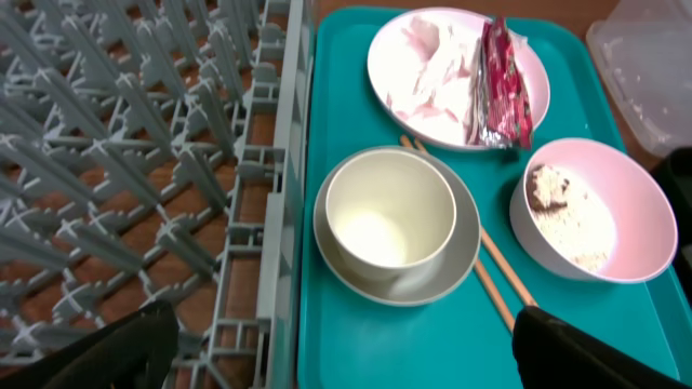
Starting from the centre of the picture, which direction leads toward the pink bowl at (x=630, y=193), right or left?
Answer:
right
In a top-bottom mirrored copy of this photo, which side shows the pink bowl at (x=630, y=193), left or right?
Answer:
right
